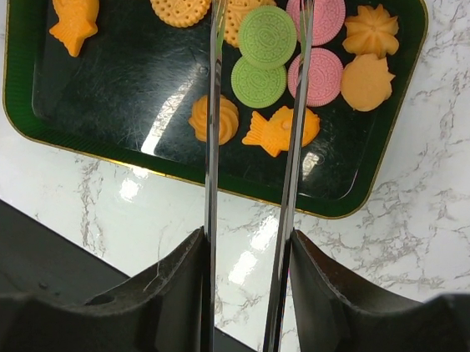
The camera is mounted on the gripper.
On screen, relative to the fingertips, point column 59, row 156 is higher.
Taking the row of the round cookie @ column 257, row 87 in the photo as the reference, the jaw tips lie below it.
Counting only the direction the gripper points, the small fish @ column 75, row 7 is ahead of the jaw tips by 19.2 cm.
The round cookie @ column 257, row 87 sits 15.2 cm from the gripper's fingertips.
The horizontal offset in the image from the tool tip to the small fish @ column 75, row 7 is 13.3 cm to the left.
